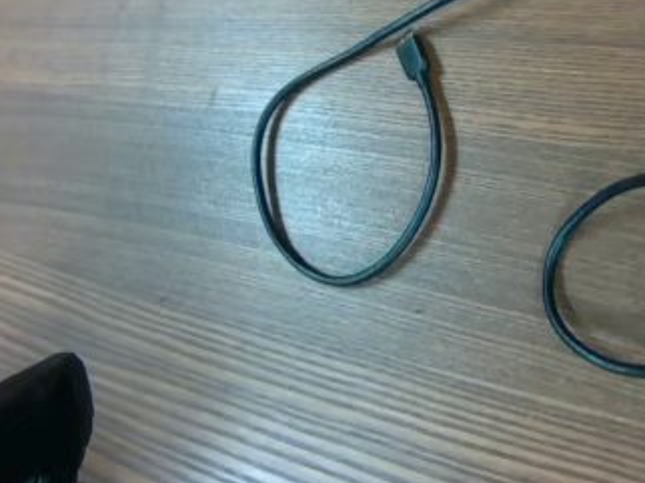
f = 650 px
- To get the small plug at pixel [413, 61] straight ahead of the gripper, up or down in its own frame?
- Down.
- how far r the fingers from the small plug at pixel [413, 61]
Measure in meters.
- ~0.269 meters.
